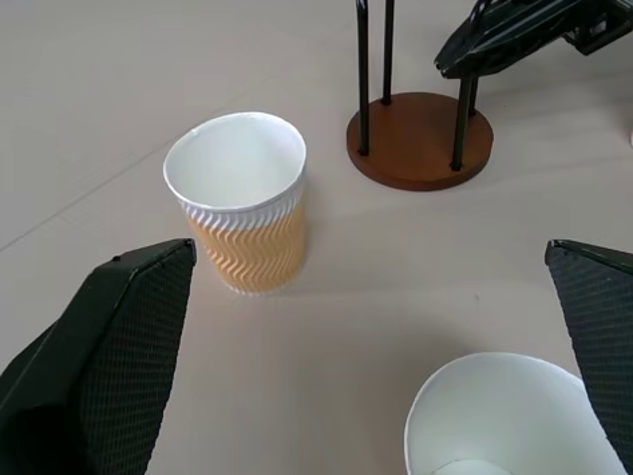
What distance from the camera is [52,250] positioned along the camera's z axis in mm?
361

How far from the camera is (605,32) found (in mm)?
286

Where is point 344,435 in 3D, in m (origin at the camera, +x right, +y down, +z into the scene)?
(0.014, 0.097, 0.262)

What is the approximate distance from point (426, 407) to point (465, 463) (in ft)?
0.22

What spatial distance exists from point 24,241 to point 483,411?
32.4 centimetres

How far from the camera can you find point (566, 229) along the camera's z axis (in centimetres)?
33.0

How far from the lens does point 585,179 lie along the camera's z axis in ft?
1.16

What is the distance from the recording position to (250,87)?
0.45 meters

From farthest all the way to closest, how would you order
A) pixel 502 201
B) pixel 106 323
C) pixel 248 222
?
1. pixel 502 201
2. pixel 248 222
3. pixel 106 323

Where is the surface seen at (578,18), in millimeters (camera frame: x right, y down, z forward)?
(141, -118, 278)

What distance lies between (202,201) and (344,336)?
10.8 centimetres

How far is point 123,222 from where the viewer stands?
1.215 ft

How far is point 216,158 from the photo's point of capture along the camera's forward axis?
11.49 inches

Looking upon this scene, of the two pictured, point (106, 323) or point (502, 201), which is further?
point (502, 201)

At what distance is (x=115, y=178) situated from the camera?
0.40 meters

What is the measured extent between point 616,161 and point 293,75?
26.2 centimetres

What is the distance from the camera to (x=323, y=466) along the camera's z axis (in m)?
0.25

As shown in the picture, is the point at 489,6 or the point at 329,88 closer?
the point at 489,6

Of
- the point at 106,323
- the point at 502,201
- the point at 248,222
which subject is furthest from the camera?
the point at 502,201

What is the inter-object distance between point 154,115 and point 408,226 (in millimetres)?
241

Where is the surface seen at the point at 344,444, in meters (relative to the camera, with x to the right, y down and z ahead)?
(0.014, 0.100, 0.259)

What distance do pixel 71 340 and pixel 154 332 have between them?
0.02 metres

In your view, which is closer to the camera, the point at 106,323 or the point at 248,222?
the point at 106,323
